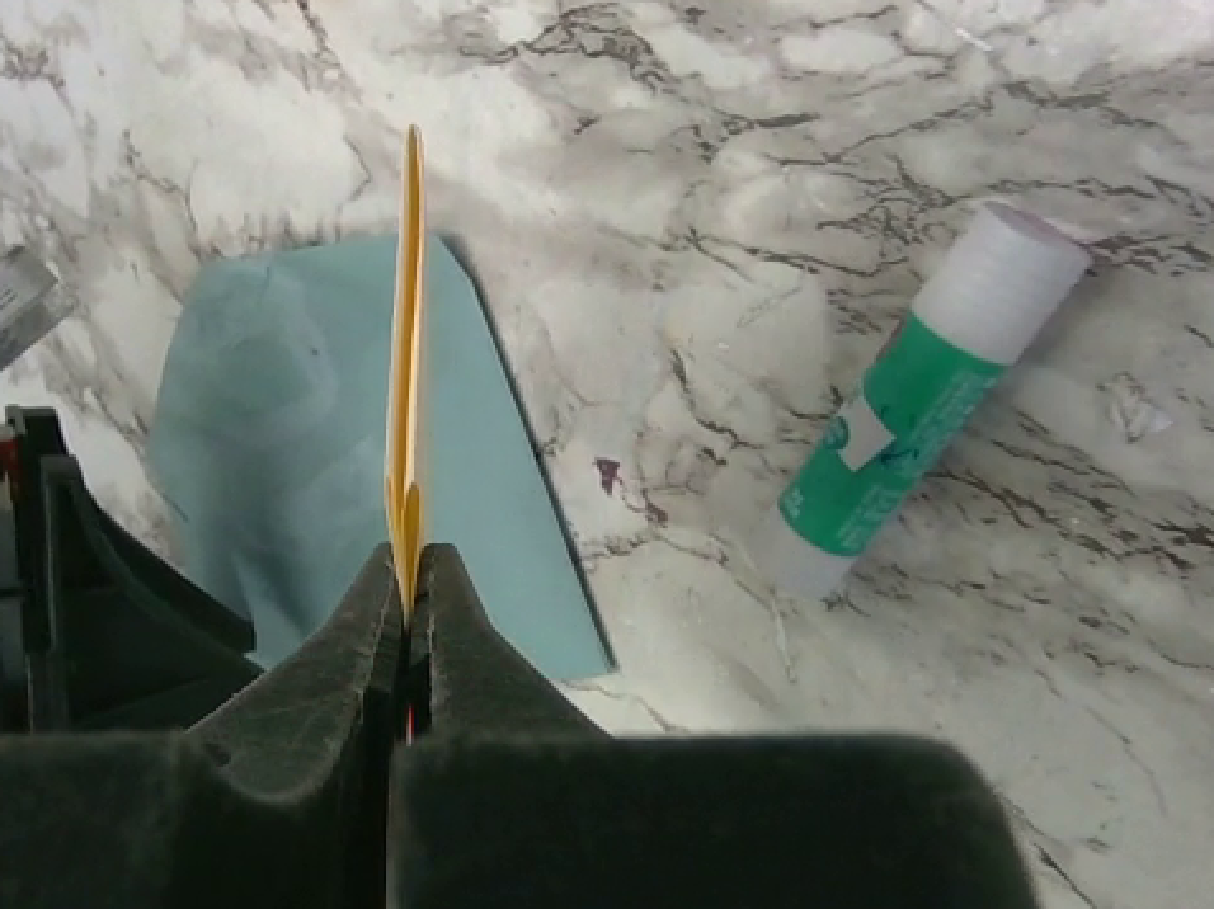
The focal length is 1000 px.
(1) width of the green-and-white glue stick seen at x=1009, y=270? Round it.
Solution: Something like 2 cm.
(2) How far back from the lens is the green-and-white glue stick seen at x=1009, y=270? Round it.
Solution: Its depth is about 16 cm.
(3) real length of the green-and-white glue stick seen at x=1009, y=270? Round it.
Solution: Roughly 8 cm at its longest.
